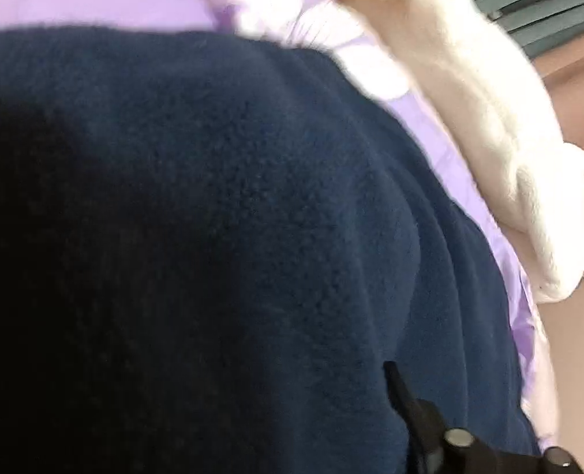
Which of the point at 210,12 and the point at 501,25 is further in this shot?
the point at 501,25

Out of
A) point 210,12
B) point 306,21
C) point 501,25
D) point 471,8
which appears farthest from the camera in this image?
point 501,25

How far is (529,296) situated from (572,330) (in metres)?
0.971

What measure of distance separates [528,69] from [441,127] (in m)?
0.189

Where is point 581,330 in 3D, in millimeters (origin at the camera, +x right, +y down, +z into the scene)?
(1043, 296, 931)

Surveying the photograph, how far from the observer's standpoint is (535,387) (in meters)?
0.380

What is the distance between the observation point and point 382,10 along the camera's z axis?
36.8 centimetres

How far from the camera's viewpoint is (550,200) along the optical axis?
0.354 meters

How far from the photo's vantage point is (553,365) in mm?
927

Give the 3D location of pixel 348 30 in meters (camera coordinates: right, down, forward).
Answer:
(0.053, -0.199, 0.297)

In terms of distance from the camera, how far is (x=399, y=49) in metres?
0.374

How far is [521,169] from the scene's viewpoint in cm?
35.2

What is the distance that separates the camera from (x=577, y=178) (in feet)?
1.245

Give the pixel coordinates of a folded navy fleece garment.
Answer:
(179, 275)

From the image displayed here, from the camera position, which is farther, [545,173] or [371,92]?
[545,173]

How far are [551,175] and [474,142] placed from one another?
11.5 cm

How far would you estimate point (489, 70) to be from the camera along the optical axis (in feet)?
1.105

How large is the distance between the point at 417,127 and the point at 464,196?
0.084 m
